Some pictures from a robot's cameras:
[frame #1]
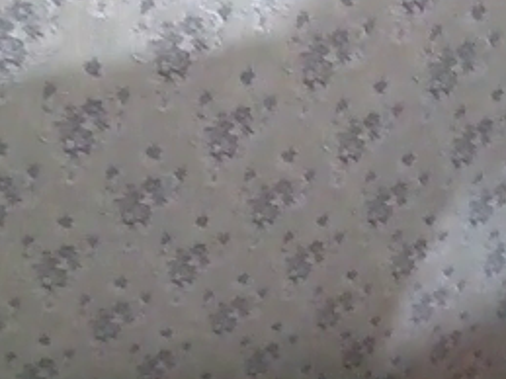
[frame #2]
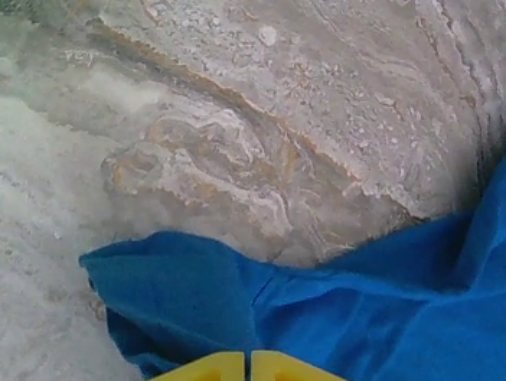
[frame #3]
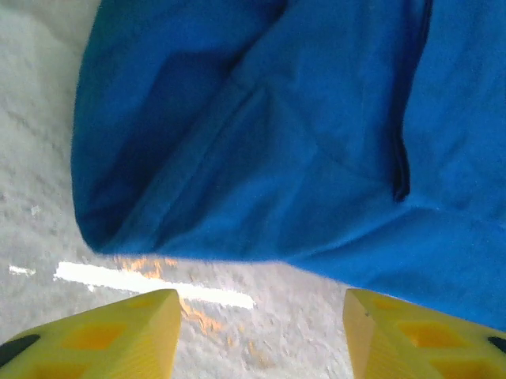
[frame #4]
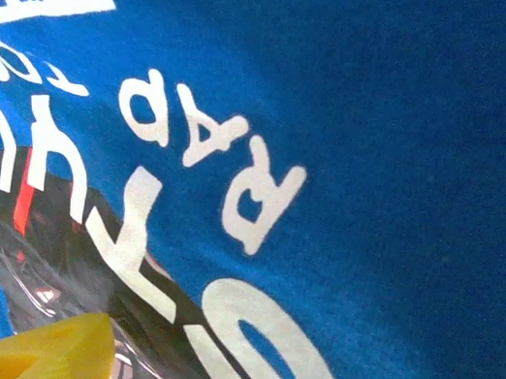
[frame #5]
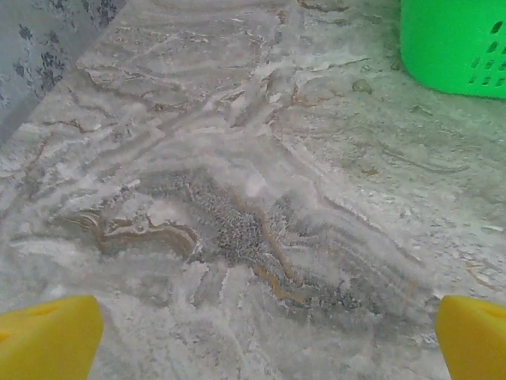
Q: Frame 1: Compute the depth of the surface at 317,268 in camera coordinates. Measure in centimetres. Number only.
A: 72.7
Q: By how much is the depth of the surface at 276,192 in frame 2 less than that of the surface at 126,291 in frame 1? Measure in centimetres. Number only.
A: 35.6
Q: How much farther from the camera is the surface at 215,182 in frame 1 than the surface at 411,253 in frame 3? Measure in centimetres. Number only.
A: 43.1
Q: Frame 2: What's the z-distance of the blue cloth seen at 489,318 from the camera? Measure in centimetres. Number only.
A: 36.7
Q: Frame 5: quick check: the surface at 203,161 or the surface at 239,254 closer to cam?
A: surface at 239,254
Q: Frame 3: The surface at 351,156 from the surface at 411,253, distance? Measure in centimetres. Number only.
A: 8.0
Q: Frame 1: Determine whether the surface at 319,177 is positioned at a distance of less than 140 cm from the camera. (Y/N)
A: Y.
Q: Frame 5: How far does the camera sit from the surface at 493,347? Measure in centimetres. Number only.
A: 7.0
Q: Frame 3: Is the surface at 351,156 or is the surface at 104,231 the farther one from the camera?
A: surface at 351,156
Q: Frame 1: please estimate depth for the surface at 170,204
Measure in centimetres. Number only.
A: 61.4
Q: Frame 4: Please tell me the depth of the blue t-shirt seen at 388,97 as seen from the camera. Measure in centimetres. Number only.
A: 6.5
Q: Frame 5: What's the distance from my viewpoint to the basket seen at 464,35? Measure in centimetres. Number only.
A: 18.4
